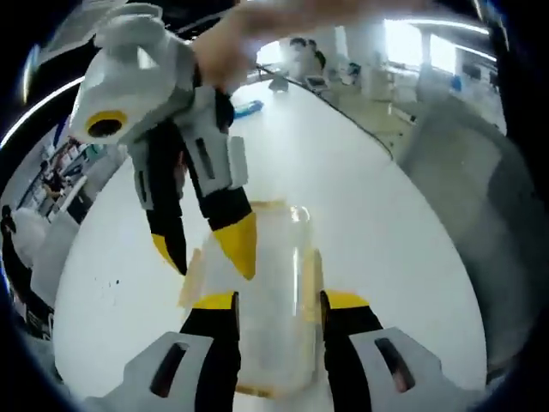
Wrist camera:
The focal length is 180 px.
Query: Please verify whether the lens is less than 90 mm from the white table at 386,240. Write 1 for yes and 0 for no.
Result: 0
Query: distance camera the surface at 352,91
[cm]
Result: I'd estimate 320.9 cm.
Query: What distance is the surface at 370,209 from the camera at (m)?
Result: That's 0.252 m.
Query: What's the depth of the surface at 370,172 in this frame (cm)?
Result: It's 30.9 cm away.
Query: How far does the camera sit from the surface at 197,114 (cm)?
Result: Estimated at 9.1 cm.
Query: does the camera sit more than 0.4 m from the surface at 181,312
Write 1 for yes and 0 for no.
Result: 0
